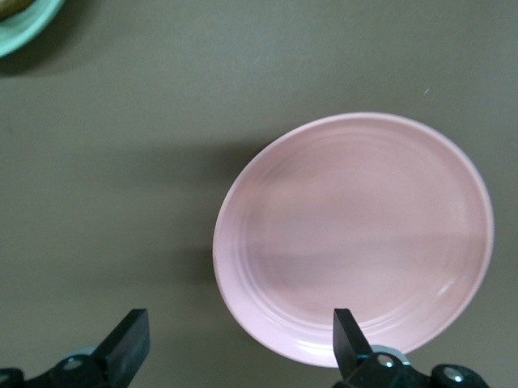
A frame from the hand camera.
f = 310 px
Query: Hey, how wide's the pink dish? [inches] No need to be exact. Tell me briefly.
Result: roughly 8 inches
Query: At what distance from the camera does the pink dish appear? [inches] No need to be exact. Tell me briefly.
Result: Depth: 10 inches.
